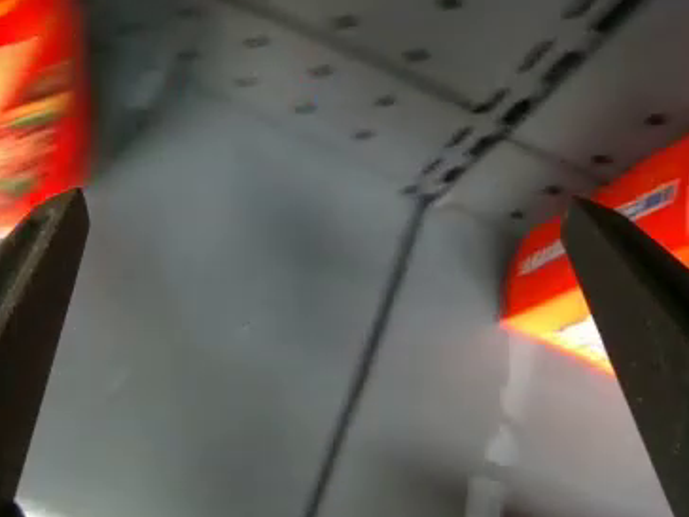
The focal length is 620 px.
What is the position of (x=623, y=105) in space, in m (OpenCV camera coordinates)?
(0.082, -0.046, 0.189)

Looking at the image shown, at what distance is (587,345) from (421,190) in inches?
3.48

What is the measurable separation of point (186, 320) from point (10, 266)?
145 millimetres

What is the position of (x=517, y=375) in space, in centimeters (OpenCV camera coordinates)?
(6.8, 4.7, 25.7)

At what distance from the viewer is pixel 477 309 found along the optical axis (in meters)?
0.261

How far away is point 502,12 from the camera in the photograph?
6.84 inches

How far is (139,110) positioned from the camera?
25.7 cm

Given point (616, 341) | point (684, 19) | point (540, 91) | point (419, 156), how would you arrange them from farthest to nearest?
point (419, 156)
point (540, 91)
point (684, 19)
point (616, 341)

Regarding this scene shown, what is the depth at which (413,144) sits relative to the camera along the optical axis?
0.794 ft

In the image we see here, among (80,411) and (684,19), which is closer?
(684,19)

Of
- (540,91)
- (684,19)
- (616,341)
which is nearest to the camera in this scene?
(616,341)

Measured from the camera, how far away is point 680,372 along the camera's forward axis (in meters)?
0.091

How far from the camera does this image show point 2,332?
8.1 centimetres

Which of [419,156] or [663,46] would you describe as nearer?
[663,46]

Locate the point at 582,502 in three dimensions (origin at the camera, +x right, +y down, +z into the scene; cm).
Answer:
(8.9, 9.2, 24.7)

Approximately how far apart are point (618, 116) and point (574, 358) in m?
0.110

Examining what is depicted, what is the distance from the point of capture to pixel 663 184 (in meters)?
0.190

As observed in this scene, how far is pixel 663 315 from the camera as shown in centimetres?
9.5

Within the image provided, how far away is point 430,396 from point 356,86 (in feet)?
0.399

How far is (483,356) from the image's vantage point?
0.839ft

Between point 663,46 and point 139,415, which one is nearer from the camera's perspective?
point 663,46

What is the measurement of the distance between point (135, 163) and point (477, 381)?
0.165 m

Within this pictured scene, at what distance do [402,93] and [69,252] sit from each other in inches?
5.62
